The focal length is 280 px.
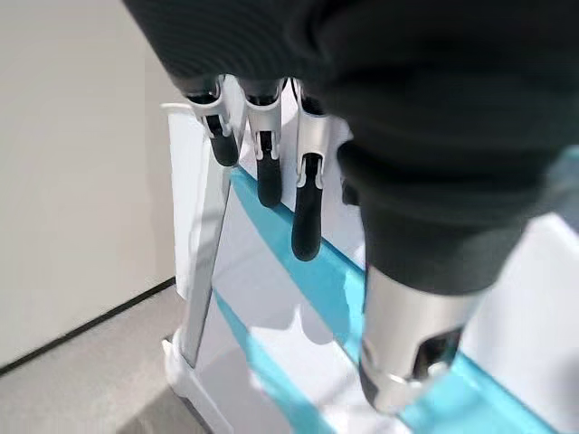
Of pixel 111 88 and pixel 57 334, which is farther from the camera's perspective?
pixel 57 334

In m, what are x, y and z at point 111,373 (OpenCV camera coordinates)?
(-0.296, 0.232, 0.483)

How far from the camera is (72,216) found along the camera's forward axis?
1.260 feet

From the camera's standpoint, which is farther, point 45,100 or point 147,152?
point 147,152

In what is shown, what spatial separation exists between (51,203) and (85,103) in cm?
13.4

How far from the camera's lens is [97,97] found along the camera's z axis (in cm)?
31.8

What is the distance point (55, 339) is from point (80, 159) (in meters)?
0.349

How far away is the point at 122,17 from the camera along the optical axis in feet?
0.956

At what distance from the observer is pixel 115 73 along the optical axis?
12.47 inches

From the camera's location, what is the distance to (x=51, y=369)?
1.519 ft

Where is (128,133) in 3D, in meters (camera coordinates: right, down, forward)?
(-0.203, -0.136, 0.367)

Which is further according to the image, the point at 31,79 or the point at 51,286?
the point at 51,286

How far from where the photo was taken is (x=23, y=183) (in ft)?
1.044

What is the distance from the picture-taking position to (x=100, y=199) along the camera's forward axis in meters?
0.397

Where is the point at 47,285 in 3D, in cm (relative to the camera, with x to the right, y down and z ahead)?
(-35.4, 7.0, 42.3)

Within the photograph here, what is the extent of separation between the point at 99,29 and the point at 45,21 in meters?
0.046

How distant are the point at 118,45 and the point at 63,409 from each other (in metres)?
0.511

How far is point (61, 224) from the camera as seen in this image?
1.246 ft

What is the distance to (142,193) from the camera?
0.440 meters

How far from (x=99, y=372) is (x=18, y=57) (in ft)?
1.498

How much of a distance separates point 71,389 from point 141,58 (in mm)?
499
